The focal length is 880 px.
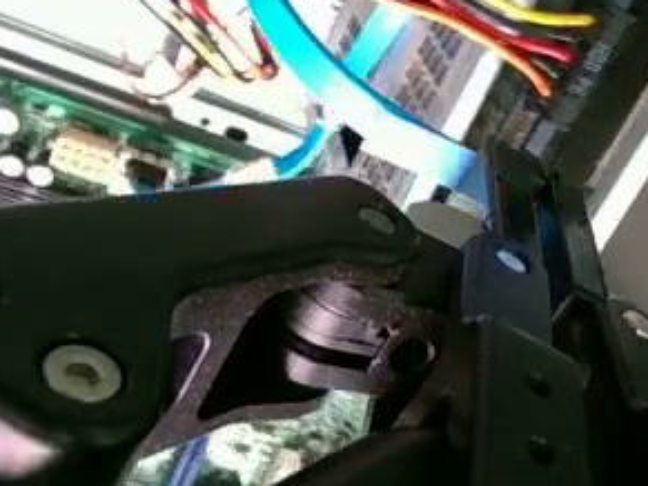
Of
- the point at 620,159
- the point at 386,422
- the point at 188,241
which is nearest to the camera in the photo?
the point at 188,241

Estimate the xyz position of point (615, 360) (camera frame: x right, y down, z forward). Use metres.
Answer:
(0.038, 0.015, 0.112)

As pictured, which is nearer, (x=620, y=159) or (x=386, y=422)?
(x=386, y=422)

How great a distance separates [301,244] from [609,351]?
0.044m

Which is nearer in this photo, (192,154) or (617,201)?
(617,201)

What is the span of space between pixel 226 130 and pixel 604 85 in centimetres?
18.1

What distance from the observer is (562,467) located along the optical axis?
0.080 metres

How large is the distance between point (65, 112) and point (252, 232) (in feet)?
0.742

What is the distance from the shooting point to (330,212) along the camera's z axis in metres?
0.110

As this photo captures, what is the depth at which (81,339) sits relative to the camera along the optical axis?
3.04 inches

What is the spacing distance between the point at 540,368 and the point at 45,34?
25.4 cm

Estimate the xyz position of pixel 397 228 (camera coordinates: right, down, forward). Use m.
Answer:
(0.010, -0.002, 0.114)

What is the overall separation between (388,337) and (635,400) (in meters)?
0.032

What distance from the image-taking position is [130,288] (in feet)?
0.278

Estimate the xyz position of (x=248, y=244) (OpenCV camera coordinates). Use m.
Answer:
(-0.008, 0.000, 0.098)

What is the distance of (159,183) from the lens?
1.013 feet

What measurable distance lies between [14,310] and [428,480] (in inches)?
1.57

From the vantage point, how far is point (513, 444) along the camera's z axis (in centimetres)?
8.1

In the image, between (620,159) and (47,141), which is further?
(47,141)

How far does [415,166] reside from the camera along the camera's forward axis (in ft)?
0.517

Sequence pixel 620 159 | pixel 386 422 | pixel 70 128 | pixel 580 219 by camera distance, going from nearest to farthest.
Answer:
pixel 386 422 < pixel 580 219 < pixel 620 159 < pixel 70 128

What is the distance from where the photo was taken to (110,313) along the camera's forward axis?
81 millimetres

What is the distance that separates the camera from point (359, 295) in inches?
4.29
